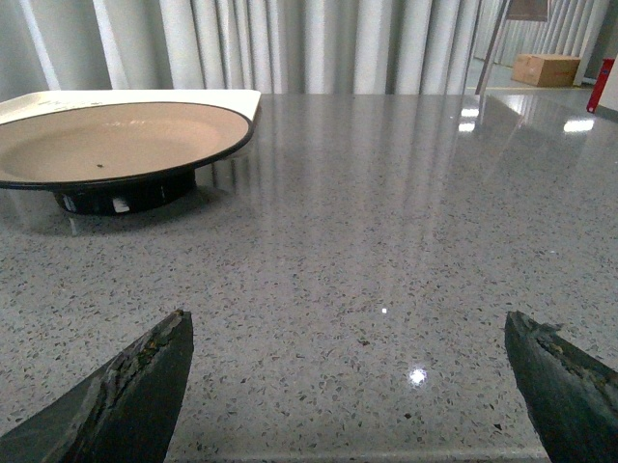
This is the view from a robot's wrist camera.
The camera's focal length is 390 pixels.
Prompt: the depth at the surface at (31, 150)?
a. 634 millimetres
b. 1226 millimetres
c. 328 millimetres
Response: c.

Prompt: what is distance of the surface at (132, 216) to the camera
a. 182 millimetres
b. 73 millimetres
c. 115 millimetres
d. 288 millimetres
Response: d.

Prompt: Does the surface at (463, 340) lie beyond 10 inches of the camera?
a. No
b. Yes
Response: a.

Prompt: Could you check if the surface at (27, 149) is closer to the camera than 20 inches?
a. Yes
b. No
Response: a.

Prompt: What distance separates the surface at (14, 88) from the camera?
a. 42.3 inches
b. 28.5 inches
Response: b.

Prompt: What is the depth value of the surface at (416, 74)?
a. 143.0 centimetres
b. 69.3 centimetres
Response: b.

